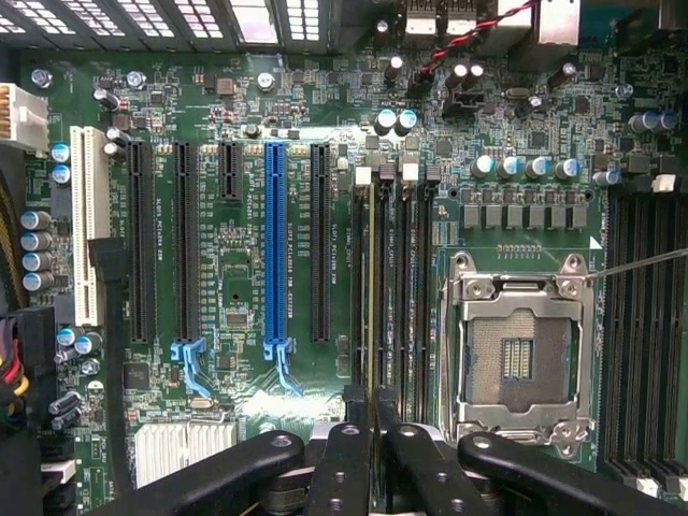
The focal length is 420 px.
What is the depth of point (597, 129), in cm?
20.3
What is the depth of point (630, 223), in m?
0.20
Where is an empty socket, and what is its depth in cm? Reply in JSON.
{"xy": [518, 360], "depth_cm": 20.4}
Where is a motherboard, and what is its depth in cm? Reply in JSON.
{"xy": [247, 247], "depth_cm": 19.9}
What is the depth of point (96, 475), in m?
0.20
